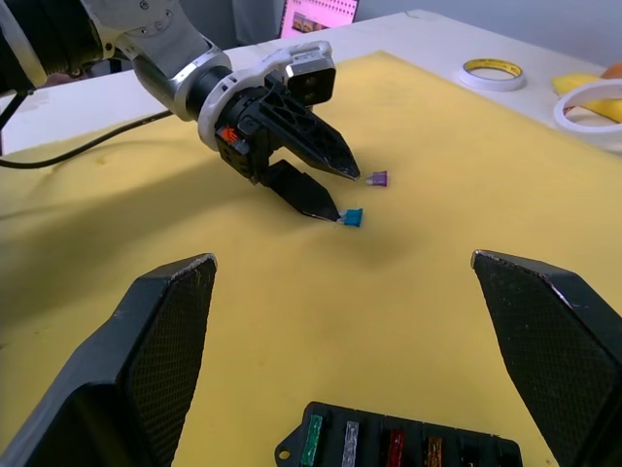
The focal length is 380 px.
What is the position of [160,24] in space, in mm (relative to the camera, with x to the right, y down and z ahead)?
(-104, -141, 260)

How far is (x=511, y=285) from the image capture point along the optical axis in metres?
0.09

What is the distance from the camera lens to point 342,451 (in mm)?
162

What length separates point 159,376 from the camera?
6.7cm

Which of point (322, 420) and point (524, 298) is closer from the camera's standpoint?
point (524, 298)

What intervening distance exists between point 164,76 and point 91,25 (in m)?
0.05

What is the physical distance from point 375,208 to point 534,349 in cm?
23.6

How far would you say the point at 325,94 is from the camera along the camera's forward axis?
30.7 cm

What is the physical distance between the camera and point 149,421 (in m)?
0.06

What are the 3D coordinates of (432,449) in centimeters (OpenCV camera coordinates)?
(5.2, 9.4, 15.9)

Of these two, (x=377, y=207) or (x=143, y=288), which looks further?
(x=377, y=207)

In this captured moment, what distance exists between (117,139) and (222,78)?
17.7 centimetres

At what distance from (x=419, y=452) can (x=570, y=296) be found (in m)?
0.12

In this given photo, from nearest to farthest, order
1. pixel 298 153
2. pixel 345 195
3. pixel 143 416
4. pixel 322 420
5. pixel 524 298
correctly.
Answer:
1. pixel 143 416
2. pixel 524 298
3. pixel 322 420
4. pixel 298 153
5. pixel 345 195

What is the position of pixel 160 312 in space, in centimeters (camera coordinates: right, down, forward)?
(-2.7, 1.5, 6.7)

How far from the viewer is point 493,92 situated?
527mm

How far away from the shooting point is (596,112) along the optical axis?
46.8 centimetres

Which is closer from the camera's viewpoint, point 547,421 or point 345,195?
point 547,421

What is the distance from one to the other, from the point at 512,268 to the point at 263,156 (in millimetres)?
215

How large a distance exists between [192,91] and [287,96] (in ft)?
0.24

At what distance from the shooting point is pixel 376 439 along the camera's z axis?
6.47 inches

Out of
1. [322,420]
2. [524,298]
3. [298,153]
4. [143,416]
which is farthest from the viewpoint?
[298,153]

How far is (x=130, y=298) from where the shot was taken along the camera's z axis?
2.76 inches
